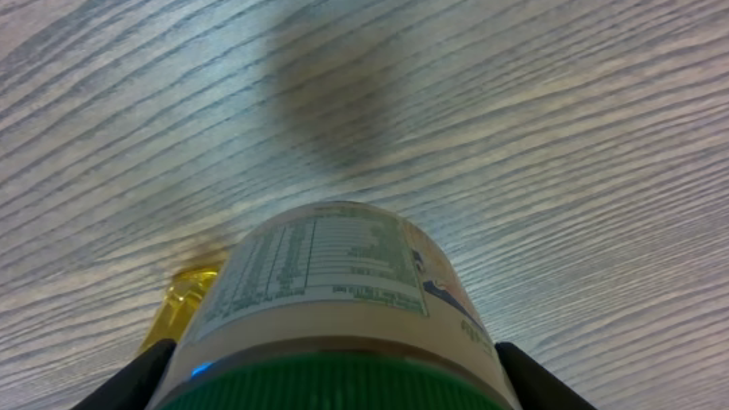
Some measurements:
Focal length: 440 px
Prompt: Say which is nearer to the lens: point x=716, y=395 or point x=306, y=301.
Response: point x=306, y=301

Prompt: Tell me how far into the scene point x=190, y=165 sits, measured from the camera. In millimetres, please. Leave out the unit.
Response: 224

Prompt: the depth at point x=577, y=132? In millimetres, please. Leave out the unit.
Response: 241

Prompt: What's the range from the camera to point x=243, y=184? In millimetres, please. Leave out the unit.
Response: 231

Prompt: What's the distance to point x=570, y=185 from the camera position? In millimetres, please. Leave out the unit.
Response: 252

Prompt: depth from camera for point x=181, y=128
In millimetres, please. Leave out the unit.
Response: 216

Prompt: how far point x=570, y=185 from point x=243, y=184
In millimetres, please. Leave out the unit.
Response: 183

